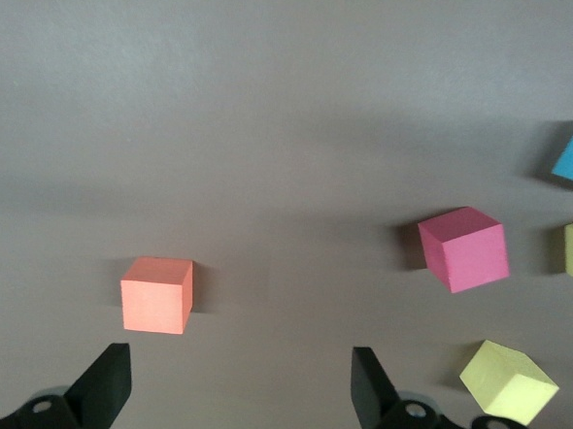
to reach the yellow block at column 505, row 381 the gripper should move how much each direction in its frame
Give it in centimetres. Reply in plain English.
In the tool frame, the yellow block at column 505, row 381 is offset from the fingertips by 28.7 cm to the right, 14.4 cm down and 25.5 cm forward.
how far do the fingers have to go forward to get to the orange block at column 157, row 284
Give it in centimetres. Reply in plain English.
The approach depth from the fingertips to the orange block at column 157, row 284 is about 21.4 cm.
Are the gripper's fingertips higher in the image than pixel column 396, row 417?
Yes.
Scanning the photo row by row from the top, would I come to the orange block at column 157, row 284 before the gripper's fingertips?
Yes.
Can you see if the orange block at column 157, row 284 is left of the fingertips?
Yes
